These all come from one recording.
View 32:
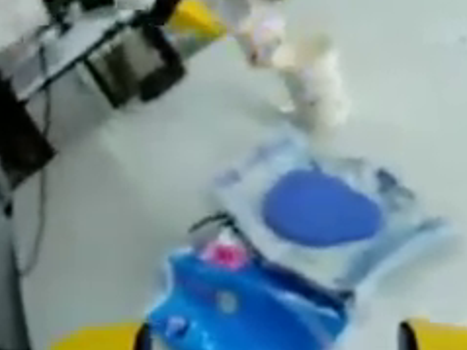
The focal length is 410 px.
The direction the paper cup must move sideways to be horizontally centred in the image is left.
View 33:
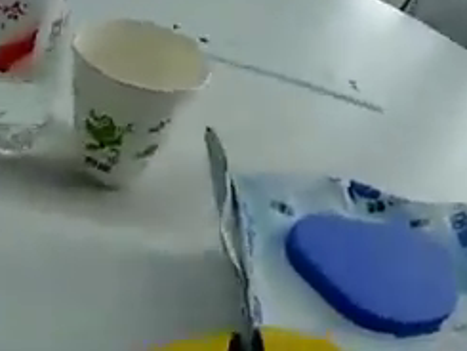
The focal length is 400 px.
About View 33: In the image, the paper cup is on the left.
